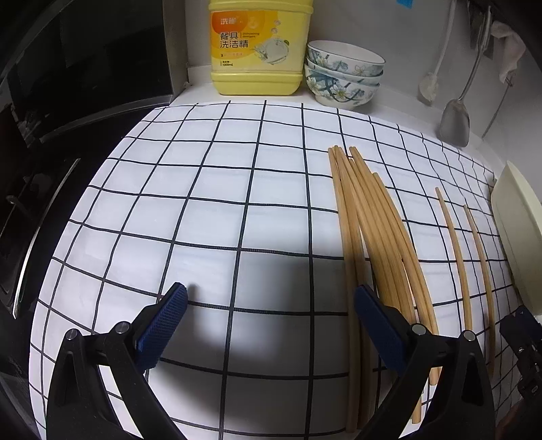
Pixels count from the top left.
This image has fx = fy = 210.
<question>What depth does the camera see the yellow detergent jug at (257, 47) at, in cm? A rough figure will do.</question>
<answer>Roughly 20 centimetres</answer>
<question>The black grid at (203, 203) and the yellow detergent jug at (257, 47): distance, in cm? A rough figure will do.</question>
<answer>Roughly 23 centimetres</answer>
<question>Give me the direct distance from point (272, 269) to point (356, 278). Measure in cm. A rough figure will do.</question>
<answer>Roughly 6 centimetres</answer>
<question>Give me the range from the camera to the black grid at (203, 203). Measure in cm. A rough figure will do.</question>
<answer>Roughly 15 centimetres</answer>
<question>Is distance camera to point (257, 349) smaller than 4.2 centimetres?</question>
<answer>No</answer>
<question>In this picture, how far from the camera is point (356, 278), in cm? A rough figure will do.</question>
<answer>Roughly 13 centimetres</answer>
<question>What's the camera depth reading for point (158, 324), in cm? A rough figure will do.</question>
<answer>Roughly 7 centimetres</answer>
<question>Does point (123, 85) appear deeper in the image than point (400, 236)?</question>
<answer>Yes</answer>
